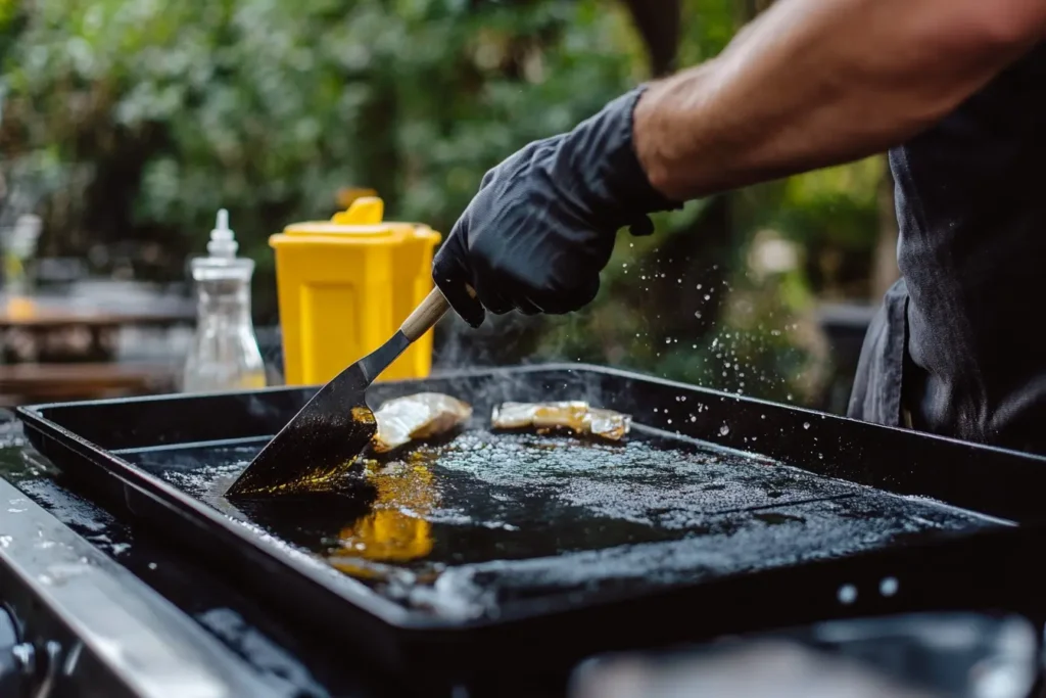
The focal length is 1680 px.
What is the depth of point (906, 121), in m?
0.970
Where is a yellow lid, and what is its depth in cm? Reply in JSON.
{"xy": [355, 226], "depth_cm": 149.3}
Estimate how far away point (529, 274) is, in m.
1.113
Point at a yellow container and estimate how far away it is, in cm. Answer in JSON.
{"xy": [350, 291], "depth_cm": 148.4}
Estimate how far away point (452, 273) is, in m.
1.174
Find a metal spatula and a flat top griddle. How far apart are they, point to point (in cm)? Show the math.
Metal spatula: at (333, 419), depth ≈ 117.2 cm
Flat top griddle: at (565, 517), depth ≈ 106.9 cm
Gap in the image plane ≈ 17.0 cm
Depth gap = 117.2 - 106.9 = 10.3 cm
Total distance = √(gap in the image plane² + depth gap²) = √(17.0² + 10.3²) = 19.9 cm
